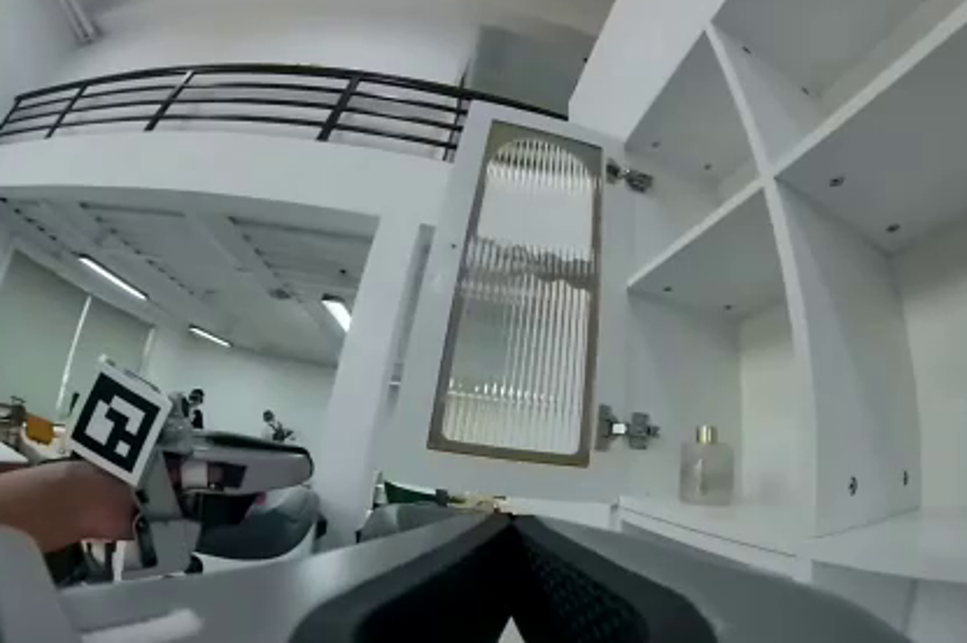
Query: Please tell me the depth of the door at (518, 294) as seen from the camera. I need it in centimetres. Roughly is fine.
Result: 49
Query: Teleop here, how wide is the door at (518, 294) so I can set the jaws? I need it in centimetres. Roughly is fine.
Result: 29
